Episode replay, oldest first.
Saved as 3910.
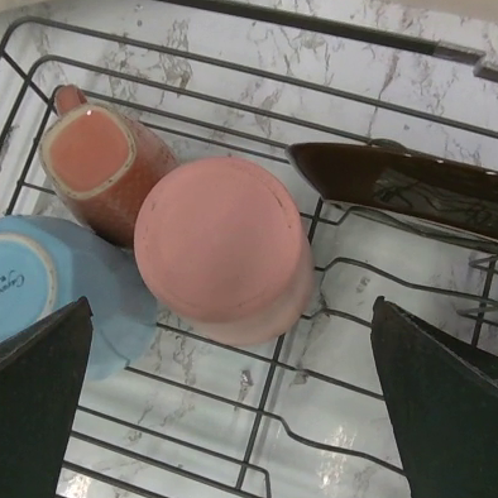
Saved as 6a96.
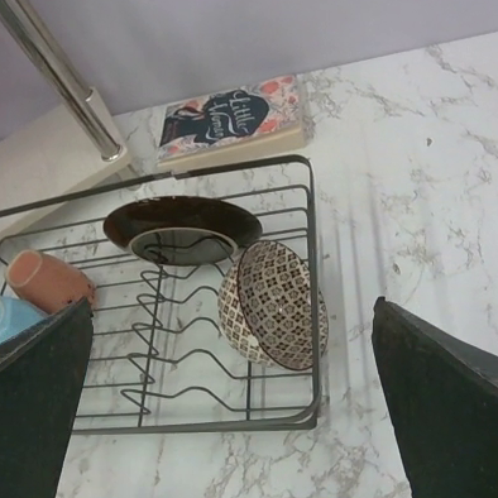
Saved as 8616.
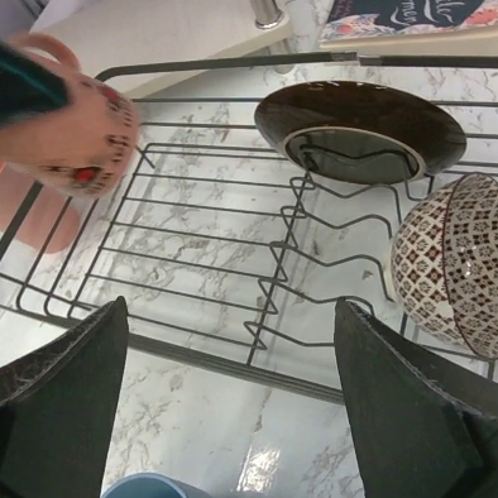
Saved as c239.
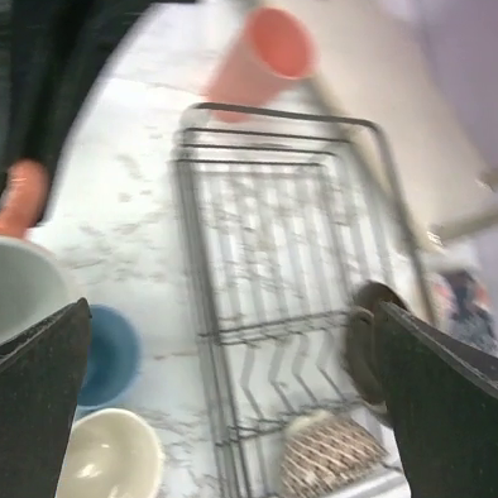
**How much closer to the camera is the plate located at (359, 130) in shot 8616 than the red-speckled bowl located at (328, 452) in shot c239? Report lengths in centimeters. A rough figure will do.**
10 centimeters

